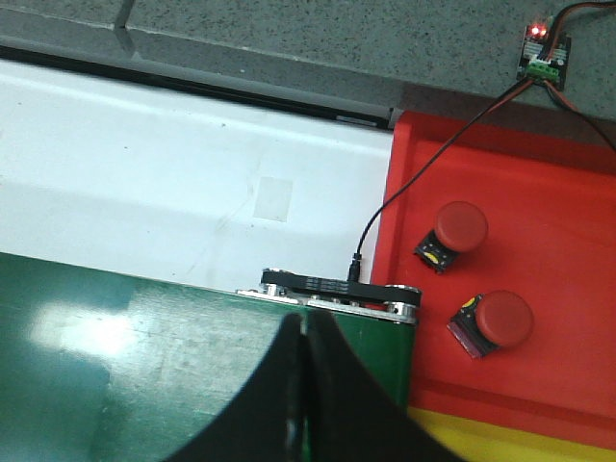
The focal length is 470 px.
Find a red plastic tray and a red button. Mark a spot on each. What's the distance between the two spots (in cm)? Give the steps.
Red plastic tray: pixel (544, 192), depth: about 42.9 cm
Red button: pixel (503, 315), depth: about 31.7 cm
Offset across the image: about 12.1 cm
Depth offset = 42.9 - 31.7 = 11.2 cm
Distance = sqrt(offset across the image^2 + depth offset^2) = sqrt(12.1^2 + 11.2^2) = 16.5 cm
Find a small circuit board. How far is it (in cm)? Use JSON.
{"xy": [551, 69], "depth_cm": 34.8}
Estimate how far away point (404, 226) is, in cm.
41.3
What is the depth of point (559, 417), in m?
0.344
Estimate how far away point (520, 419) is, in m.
0.339
